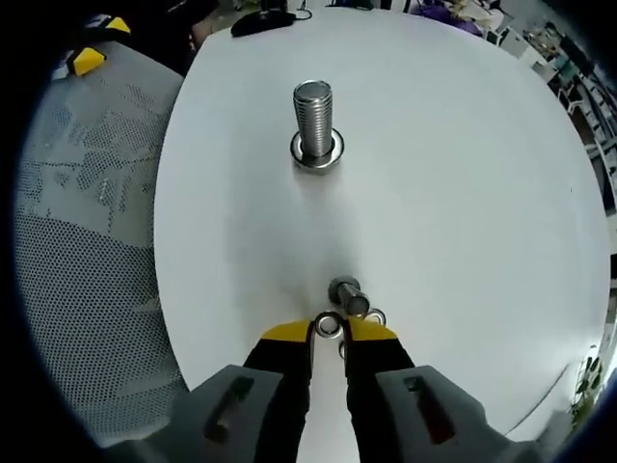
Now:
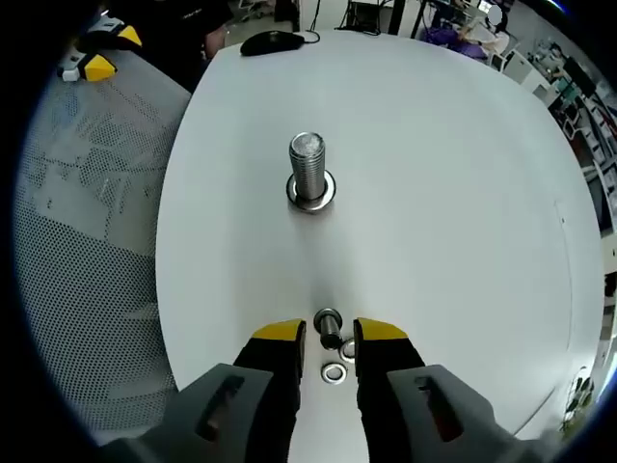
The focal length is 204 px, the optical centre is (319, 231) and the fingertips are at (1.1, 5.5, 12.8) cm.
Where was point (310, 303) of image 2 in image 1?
[322, 273]
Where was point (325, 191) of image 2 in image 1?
[332, 148]
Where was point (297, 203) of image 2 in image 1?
[303, 161]
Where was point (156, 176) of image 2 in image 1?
[152, 166]
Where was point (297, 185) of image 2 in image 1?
[302, 142]
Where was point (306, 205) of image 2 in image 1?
[313, 163]
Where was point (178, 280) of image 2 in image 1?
[178, 265]
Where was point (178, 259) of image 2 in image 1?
[177, 243]
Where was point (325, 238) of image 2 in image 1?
[335, 198]
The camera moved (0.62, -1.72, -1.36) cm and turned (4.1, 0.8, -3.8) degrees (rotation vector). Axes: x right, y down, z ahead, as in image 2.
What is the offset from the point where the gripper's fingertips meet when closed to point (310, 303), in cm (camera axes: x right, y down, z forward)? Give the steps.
In image 1: (322, 273)
Lens distortion: too large to triangulate
Depth by eye ≈ 14.4 cm
Right of the camera ≈ -0.7 cm
Down from the camera ≈ 5.3 cm
Offset = (right, down, depth) - fingertips = (-0.7, 5.3, 14.4) - (1.1, 5.5, 12.8) = (-1.8, -0.2, 1.6) cm
Between the fingers? no
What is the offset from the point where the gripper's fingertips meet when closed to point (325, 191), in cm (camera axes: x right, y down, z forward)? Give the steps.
In image 1: (332, 148)
Lens distortion: too large to triangulate
Depth by eye ≈ 14.9 cm
Right of the camera = (x - centre x) * depth / focal length = (325 - 319) * 14.9 / 204 = 0.4 cm
Down from the camera = (y - centre y) * depth / focal length = (191 - 231) * 14.9 / 204 = -2.9 cm
Offset = (right, down, depth) - fingertips = (0.4, -2.9, 14.9) - (1.1, 5.5, 12.8) = (-0.7, -8.4, 2.1) cm
Between the fingers? no
